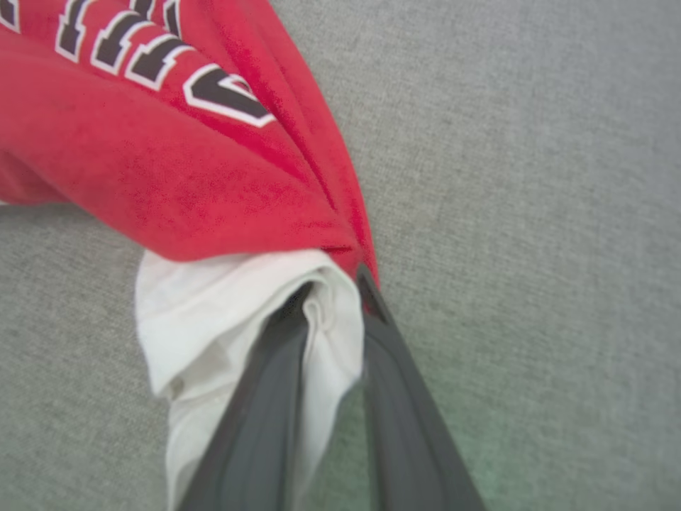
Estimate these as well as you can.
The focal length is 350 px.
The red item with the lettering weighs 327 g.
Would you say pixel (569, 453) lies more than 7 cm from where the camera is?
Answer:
Yes
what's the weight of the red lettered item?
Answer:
327 g
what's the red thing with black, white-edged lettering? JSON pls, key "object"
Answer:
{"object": "garment"}
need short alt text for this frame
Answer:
Gripper at red and white clothing
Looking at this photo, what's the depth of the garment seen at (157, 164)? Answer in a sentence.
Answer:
The z-distance from the camera to the garment seen at (157, 164) is 8.2 cm.
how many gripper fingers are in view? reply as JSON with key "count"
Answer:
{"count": 2}
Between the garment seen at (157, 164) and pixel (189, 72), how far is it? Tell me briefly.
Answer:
Straight-line distance, pixel (189, 72) to the garment seen at (157, 164): 3.5 cm.
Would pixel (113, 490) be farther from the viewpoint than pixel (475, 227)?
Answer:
No
